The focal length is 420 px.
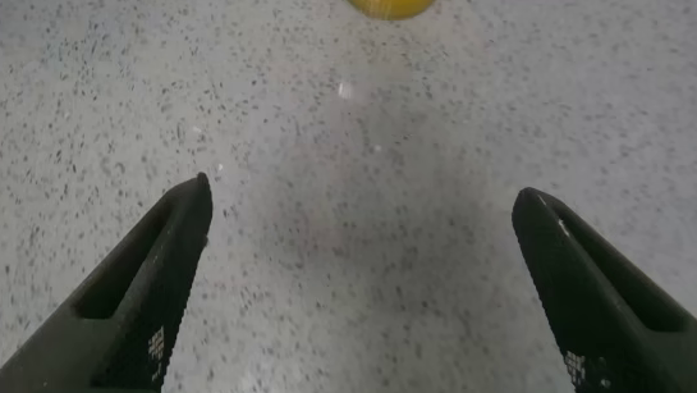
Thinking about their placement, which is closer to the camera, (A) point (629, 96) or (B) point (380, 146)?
(B) point (380, 146)

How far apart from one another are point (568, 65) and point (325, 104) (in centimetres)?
15.6

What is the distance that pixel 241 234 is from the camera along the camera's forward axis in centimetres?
22.8

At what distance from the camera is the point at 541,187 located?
0.25 meters

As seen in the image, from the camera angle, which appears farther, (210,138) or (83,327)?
(210,138)

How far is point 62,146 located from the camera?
0.760 ft

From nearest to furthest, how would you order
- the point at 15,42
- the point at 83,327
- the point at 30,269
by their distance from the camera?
the point at 83,327 < the point at 30,269 < the point at 15,42

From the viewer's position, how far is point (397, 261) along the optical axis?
23.2 cm

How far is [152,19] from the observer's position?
25.6 cm

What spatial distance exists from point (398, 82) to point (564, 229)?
0.18 metres

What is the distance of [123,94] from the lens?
0.795 feet

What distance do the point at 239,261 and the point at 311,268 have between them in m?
0.04

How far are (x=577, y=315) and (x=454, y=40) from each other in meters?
0.22

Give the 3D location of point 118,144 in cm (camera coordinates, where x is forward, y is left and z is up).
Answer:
(23.5, 13.4, 3.0)

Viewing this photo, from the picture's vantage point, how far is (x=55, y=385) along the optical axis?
0.06 m

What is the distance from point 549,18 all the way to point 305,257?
22.0cm

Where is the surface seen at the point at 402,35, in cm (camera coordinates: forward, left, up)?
(26.7, -3.3, 10.1)

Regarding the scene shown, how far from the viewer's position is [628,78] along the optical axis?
0.894 feet

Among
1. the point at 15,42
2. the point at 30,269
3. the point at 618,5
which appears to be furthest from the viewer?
the point at 618,5

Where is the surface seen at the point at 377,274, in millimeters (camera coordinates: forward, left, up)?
(229, -16, -43)

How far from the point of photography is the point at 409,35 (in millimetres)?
268

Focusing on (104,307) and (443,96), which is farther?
(443,96)

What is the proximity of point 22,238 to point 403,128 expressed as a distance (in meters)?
0.22
